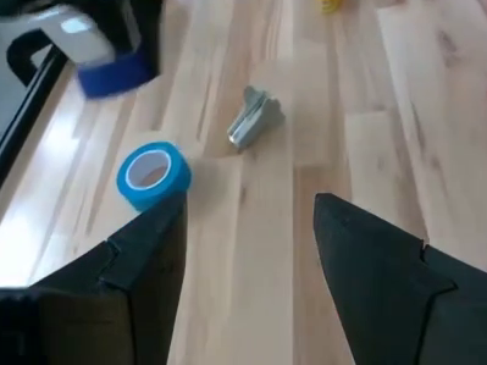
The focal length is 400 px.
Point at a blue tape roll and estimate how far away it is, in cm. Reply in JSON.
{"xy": [154, 175], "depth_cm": 34.0}
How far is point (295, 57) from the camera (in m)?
0.408
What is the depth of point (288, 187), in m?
0.314
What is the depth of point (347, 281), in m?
0.086
